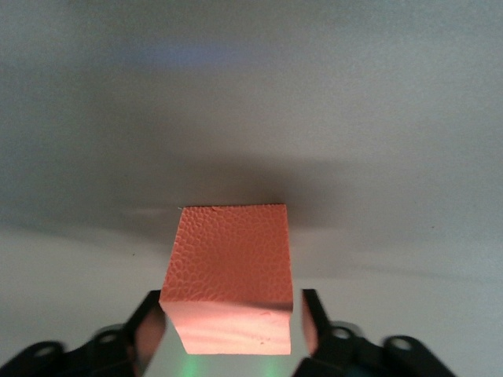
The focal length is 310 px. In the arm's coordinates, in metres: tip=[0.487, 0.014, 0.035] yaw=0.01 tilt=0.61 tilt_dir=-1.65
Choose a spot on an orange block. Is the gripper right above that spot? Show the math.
Orange block: pixel (225, 300)
Going straight down, the gripper lands at: (233, 300)
Error right in the picture ≈ -0.001 m
Error up in the picture ≈ 0.022 m
Picture right, in the arm's axes = (cos(yaw), sin(yaw)) = (cos(0.01), sin(0.01)) = (1.000, 0.010)
Picture up, in the arm's axes = (-sin(yaw), cos(yaw)) = (-0.010, 1.000)
Move = error right · picture right + error up · picture up = -0.001 · (1.000, 0.010) + 0.022 · (-0.010, 1.000) = (-0.001, 0.022) m
New position = tip + move = (0.487, 0.014) + (-0.001, 0.022) = (0.486, 0.036) m
Distance to move = √((-0.001)² + 0.022²) = 0.022 m
Lined up (within 0.02 m)? 0.022 ≥ 0.02, so no
